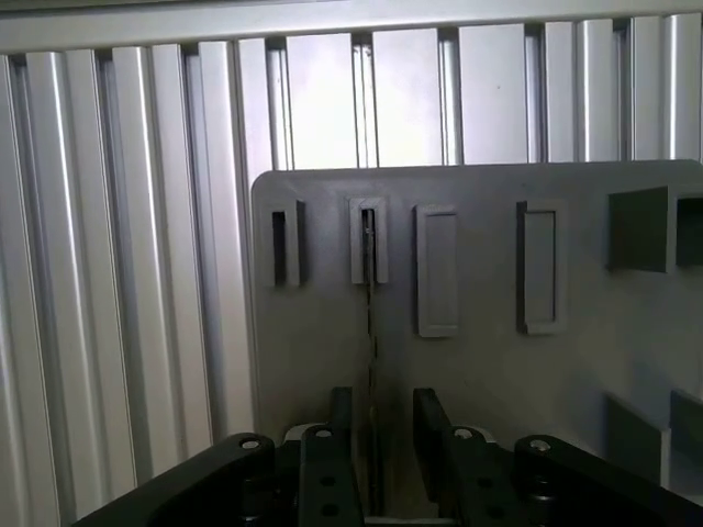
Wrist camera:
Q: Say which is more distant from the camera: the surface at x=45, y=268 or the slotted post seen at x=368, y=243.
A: I'd go with the surface at x=45, y=268.
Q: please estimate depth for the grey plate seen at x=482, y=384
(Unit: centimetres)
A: The grey plate seen at x=482, y=384 sits about 20.0 cm away.
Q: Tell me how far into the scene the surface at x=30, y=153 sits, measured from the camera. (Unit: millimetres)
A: I'd say 204 mm.
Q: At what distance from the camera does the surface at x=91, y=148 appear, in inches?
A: Maybe 8.0 in.
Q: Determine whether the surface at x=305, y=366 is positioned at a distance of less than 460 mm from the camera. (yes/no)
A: yes
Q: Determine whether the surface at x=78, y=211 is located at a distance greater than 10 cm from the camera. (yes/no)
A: yes
